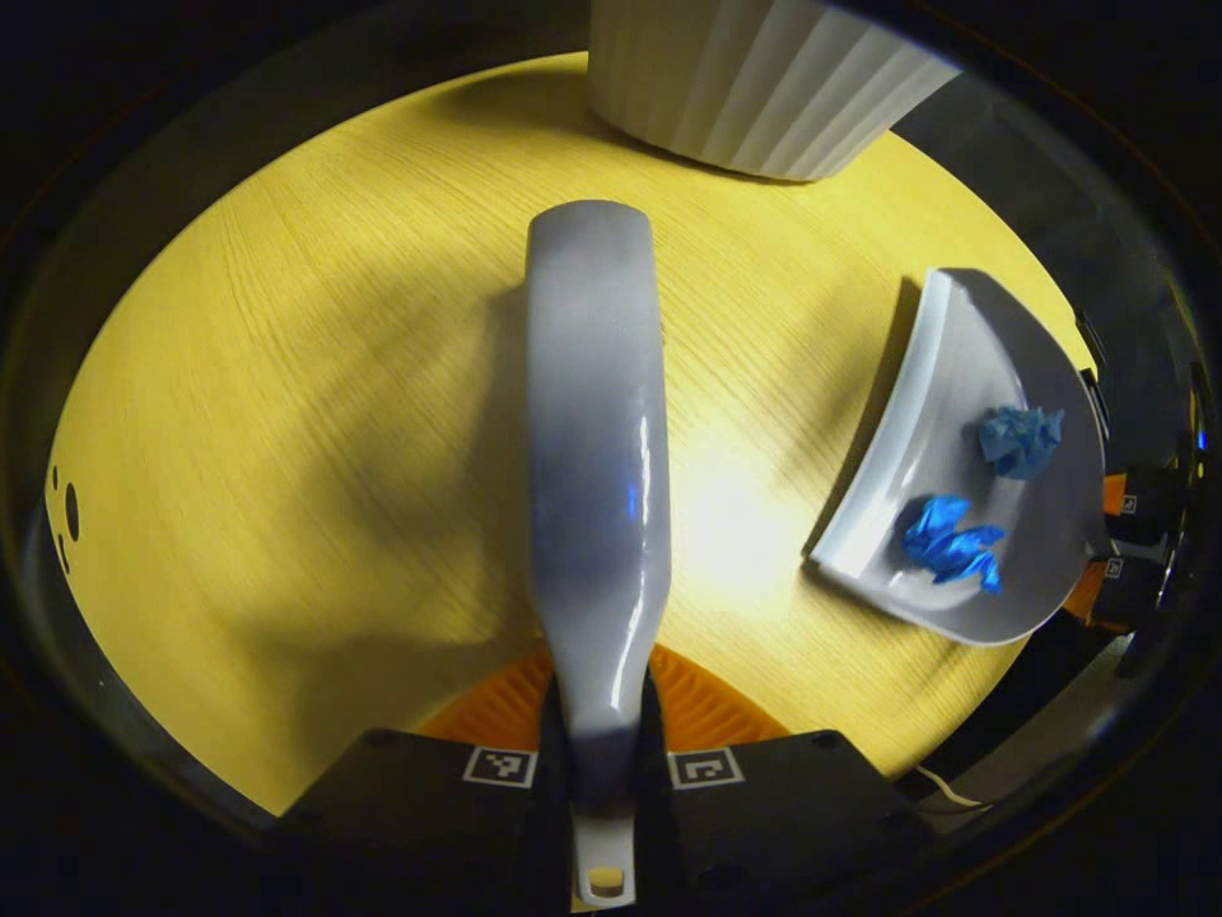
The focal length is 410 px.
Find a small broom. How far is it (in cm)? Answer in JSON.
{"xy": [597, 446], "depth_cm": 9.0}
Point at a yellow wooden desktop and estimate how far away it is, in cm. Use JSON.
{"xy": [302, 419], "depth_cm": 14.8}
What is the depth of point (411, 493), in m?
0.15
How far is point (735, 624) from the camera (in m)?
0.17
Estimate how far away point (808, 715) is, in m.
0.17
